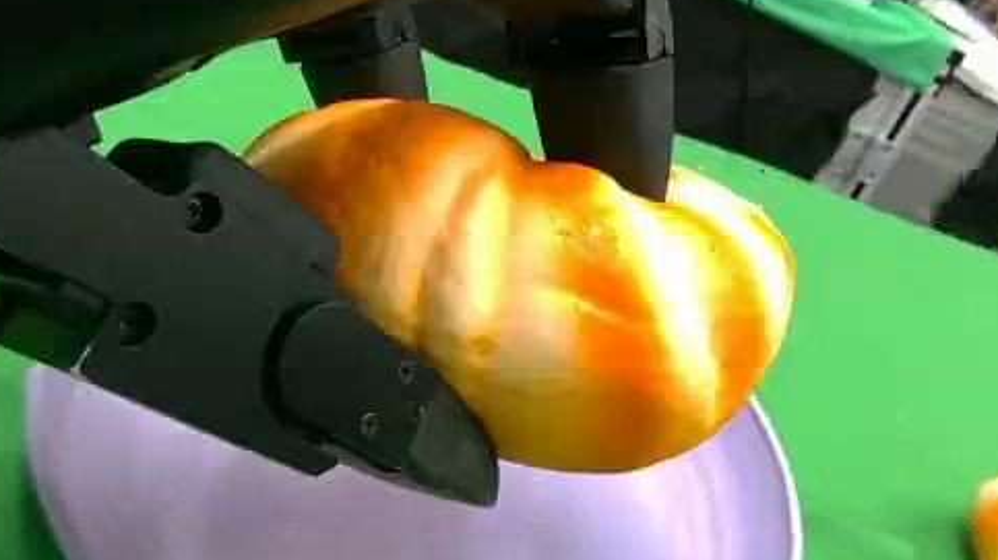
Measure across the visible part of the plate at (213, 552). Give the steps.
Physical size ~ 16.8 cm
Edges: (48, 514), (801, 552)
Size in pixels = sqrt((801 - 48)**2 + (552 - 514)**2) = 754 px
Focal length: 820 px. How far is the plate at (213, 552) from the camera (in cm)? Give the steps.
Depth = focal length * physical size / size in pixels = 820 * 16.8 / 754 = 18.3 cm
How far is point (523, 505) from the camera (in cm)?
21.4
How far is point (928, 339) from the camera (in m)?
0.408
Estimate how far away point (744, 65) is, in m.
0.951
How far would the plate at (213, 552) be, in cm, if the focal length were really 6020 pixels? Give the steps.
Depth = focal length * physical size / size in pixels = 6020 * 16.8 / 754 = 134.1 cm
